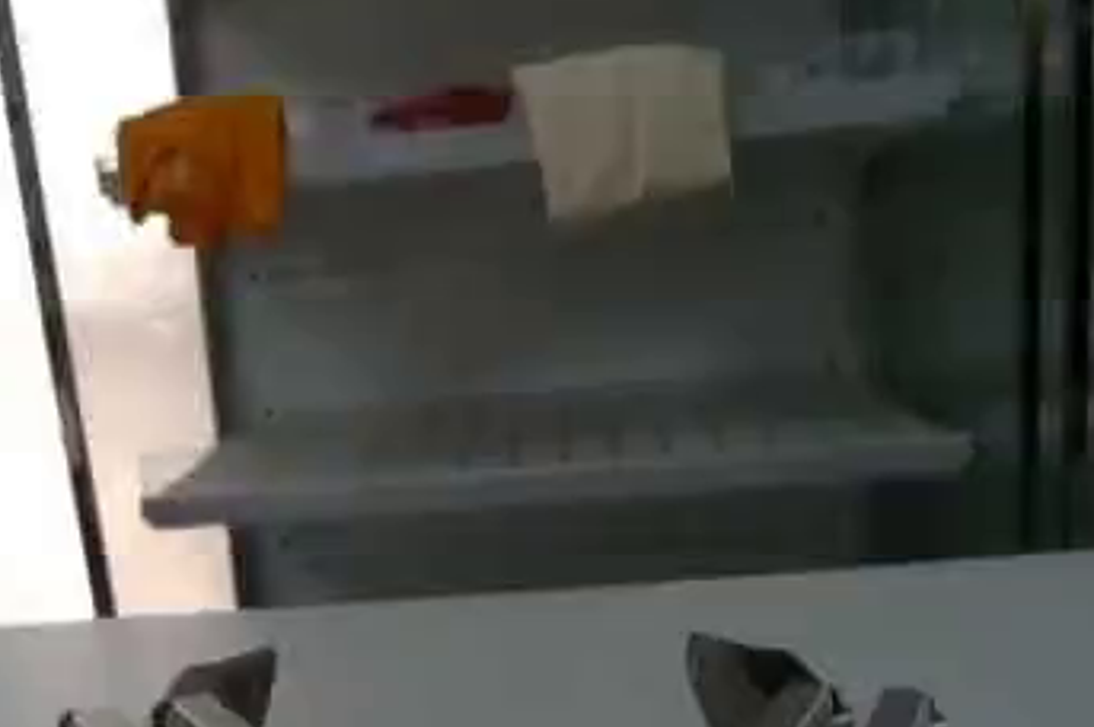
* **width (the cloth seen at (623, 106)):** 19 centimetres
